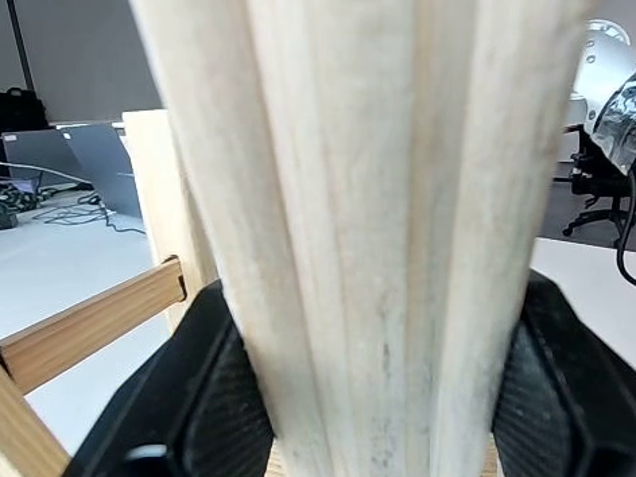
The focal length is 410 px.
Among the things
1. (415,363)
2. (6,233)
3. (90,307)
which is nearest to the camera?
(415,363)

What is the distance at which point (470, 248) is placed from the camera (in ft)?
0.175

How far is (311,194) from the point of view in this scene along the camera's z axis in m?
0.053

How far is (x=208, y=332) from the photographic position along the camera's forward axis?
0.220 feet

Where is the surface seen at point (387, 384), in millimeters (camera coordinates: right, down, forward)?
(11, 24, 65)

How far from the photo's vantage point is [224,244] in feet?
0.193

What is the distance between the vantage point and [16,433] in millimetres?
143

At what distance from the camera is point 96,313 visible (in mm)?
198

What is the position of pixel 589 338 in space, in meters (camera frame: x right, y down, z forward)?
(0.040, 0.015, 0.056)

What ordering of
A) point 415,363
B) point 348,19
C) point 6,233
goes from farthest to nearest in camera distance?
point 6,233, point 415,363, point 348,19

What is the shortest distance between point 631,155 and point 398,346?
276mm

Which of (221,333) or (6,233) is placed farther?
(6,233)

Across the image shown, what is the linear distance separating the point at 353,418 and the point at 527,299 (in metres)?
0.036

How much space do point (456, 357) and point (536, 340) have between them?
1.2 centimetres

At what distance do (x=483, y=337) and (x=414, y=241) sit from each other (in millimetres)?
20

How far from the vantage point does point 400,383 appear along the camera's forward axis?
65mm

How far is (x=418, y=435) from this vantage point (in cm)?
7.2

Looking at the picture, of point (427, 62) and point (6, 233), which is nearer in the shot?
point (427, 62)

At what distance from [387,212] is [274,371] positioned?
0.113 feet

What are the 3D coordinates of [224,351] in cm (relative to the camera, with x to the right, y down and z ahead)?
(-1.4, 1.7, 6.4)

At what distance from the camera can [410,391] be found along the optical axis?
6.6 centimetres
